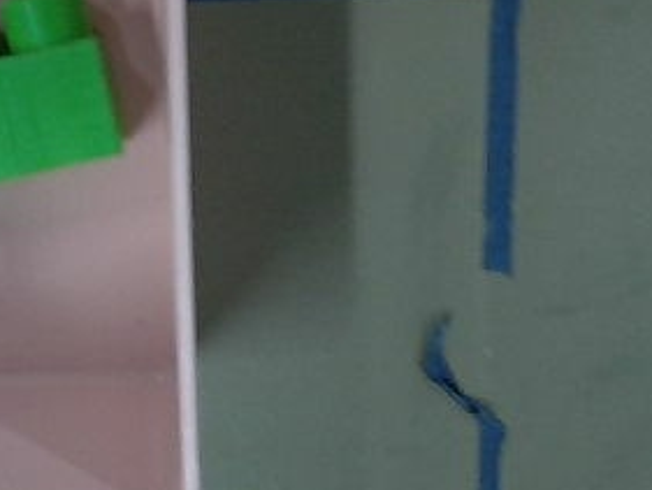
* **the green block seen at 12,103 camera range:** 33 centimetres.
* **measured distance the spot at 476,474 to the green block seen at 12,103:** 21 centimetres.
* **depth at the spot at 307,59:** 36 centimetres.
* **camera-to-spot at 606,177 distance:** 38 centimetres.
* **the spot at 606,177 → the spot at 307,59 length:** 11 centimetres.
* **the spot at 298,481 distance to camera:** 40 centimetres.
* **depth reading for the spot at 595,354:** 40 centimetres.
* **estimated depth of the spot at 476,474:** 41 centimetres.
